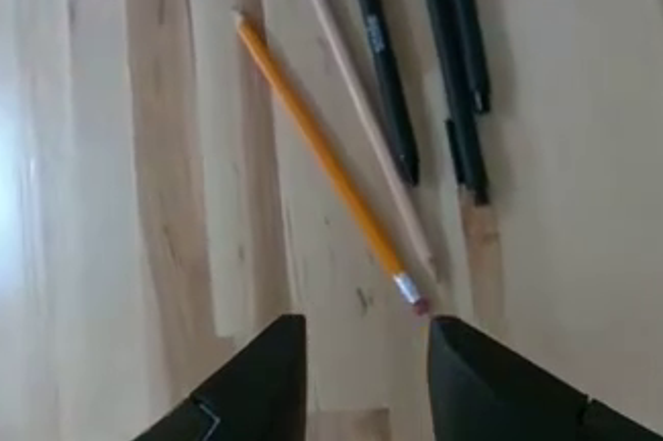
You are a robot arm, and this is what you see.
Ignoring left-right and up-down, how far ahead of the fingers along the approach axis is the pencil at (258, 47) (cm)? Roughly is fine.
approx. 26 cm
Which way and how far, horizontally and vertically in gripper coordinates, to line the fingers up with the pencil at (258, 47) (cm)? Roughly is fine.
left: 4 cm, up: 3 cm
